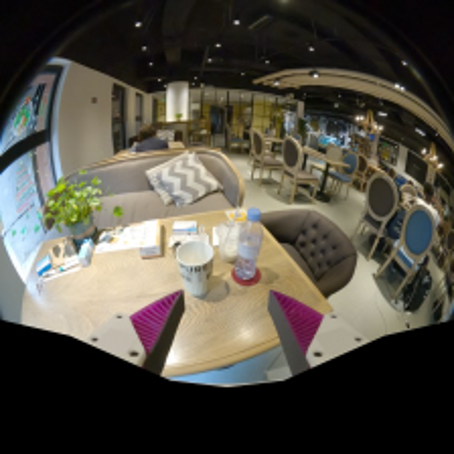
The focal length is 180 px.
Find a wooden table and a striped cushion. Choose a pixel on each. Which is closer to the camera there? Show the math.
Wooden table: pixel (122, 294), depth ≈ 41.6 cm
Striped cushion: pixel (183, 179), depth ≈ 131.5 cm
Comparison: 41.6 < 131.5
Closer to the camera: wooden table
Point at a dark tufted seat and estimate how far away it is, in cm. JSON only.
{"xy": [315, 244], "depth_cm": 92.3}
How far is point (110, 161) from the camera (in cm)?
130.9
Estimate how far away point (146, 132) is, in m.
1.658
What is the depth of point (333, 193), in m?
3.286
